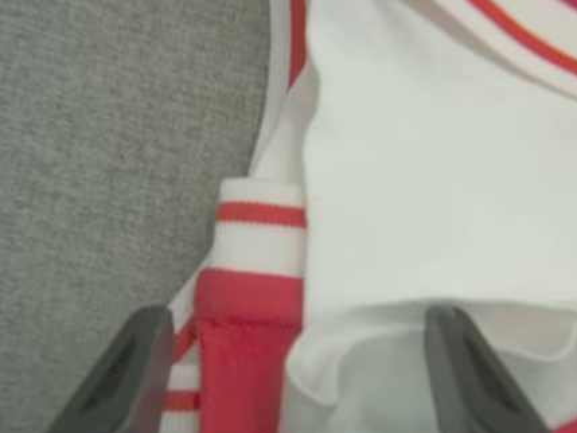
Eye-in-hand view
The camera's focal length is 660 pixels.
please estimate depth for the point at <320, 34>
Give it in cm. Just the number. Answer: 12.4
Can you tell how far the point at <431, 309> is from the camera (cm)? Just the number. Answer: 10.5
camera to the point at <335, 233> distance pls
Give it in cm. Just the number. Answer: 11.5
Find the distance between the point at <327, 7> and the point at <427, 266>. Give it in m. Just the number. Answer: 0.051
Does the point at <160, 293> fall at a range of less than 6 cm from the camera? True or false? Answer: False.
